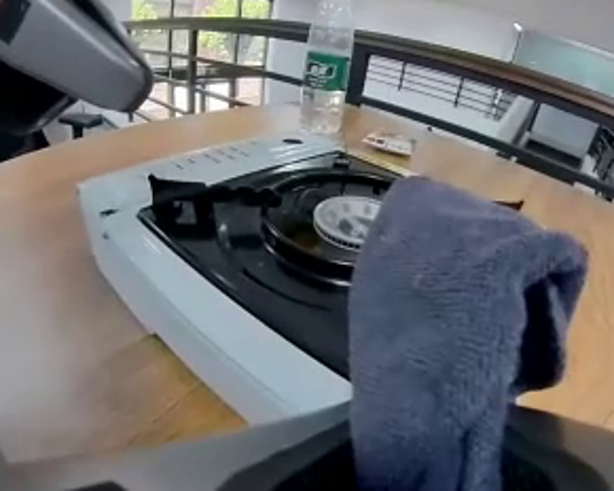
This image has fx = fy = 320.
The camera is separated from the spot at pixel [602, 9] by 2.7 meters.
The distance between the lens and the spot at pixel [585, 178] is 0.6 meters.
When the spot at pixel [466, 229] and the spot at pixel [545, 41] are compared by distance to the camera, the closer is the spot at pixel [466, 229].
